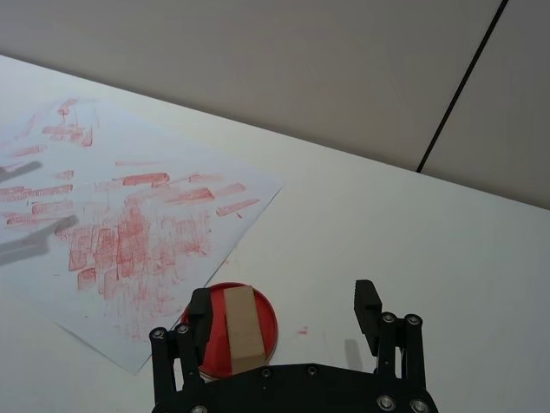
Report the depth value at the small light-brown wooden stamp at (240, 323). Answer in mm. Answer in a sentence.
As far as I can tell, the small light-brown wooden stamp at (240, 323) is 193 mm from the camera.
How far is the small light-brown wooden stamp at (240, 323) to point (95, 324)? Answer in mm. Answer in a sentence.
The distance from the small light-brown wooden stamp at (240, 323) to point (95, 324) is 110 mm.
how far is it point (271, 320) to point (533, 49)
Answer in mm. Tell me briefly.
From point (271, 320) to point (533, 49) it is 289 mm.
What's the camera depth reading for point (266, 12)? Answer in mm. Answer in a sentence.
From the viewpoint of this photo, point (266, 12) is 316 mm away.
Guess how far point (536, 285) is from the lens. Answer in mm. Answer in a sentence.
The distance from the camera to point (536, 285) comes out to 285 mm.
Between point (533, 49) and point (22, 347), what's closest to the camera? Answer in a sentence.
Comparing how far point (533, 49) and point (22, 347) are from the camera, the nearer is point (22, 347).
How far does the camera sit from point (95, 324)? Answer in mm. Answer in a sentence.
The estimated depth of point (95, 324) from the camera is 230 mm.
